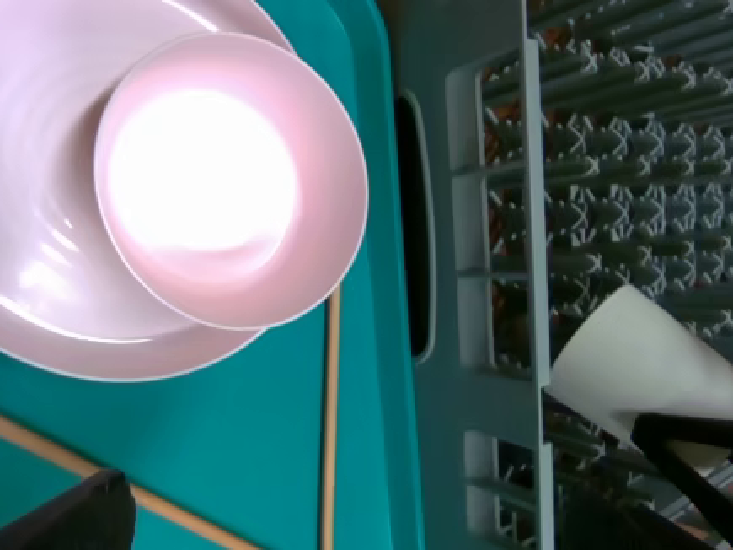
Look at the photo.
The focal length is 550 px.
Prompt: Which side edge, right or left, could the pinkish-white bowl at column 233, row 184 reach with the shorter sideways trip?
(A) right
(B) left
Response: (B) left

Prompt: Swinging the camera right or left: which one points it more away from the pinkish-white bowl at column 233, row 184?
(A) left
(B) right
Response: (B) right

